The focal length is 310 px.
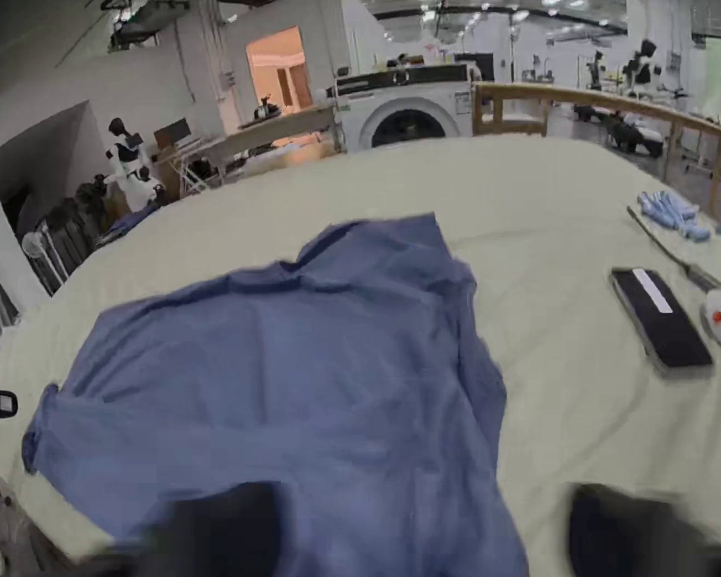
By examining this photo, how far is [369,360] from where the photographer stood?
0.787 feet

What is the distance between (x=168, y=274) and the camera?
1.755 ft

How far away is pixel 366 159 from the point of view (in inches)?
34.47

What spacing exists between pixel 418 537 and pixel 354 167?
0.82 metres

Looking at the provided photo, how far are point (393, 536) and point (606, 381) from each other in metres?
0.19

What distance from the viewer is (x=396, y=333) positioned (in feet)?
0.84

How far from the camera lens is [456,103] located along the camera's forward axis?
1.21 m

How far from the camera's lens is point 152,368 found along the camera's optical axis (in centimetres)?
30.5

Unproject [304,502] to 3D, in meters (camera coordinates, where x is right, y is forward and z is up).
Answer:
(-0.039, 0.156, -0.123)

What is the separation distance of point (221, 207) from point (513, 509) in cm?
91.9

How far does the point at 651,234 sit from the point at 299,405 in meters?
0.49

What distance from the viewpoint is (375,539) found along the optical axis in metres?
0.13

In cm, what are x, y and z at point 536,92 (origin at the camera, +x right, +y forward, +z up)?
(70.3, 107.9, 90.4)

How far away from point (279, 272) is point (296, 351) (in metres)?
0.12

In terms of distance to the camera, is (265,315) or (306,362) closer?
(306,362)

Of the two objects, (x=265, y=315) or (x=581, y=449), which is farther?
(x=265, y=315)

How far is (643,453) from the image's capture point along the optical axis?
12.5 cm

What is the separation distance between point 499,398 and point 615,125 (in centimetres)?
435.0

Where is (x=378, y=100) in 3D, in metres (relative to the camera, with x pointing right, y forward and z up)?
(0.043, 1.258, 0.833)

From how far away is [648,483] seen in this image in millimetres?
109

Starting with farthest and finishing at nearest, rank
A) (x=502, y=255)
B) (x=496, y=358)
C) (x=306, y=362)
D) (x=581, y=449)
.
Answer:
(x=502, y=255) → (x=306, y=362) → (x=496, y=358) → (x=581, y=449)

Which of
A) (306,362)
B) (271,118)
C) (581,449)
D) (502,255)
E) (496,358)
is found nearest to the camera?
(581,449)

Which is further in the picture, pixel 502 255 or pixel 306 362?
pixel 502 255
